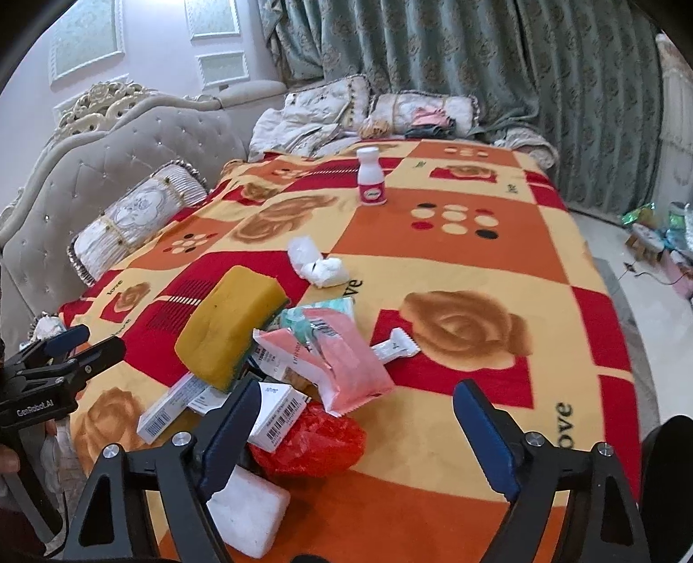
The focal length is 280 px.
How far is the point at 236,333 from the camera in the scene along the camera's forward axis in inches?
7.62

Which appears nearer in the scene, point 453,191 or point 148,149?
point 453,191

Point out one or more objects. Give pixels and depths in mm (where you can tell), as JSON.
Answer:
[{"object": "white block", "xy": [249, 514], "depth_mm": 119}, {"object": "yellow sponge", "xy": [231, 322], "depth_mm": 197}, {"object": "tufted headboard", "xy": [126, 161]}, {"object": "pink label", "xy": [372, 194], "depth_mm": 490}, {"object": "crumpled tissue", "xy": [319, 266], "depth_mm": 329}, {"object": "crumpled red bag", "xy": [310, 445], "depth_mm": 139}]

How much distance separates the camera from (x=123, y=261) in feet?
2.16

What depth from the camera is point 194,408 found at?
182 millimetres

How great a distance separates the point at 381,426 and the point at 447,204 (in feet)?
1.34

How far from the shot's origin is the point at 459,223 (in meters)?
0.41

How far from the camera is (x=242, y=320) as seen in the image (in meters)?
0.20

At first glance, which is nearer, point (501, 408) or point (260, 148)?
point (501, 408)

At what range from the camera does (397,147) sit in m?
0.87

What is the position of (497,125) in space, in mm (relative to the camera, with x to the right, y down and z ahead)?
(871, -946, 1265)

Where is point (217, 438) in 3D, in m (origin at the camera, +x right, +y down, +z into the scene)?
(-0.041, 0.048, 0.069)

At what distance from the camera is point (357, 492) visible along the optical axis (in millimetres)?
156

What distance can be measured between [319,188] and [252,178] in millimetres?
404

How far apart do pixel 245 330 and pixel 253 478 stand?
0.361 feet

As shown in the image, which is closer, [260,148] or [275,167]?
[275,167]

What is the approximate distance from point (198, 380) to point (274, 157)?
1232mm

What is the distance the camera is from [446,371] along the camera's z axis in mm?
224
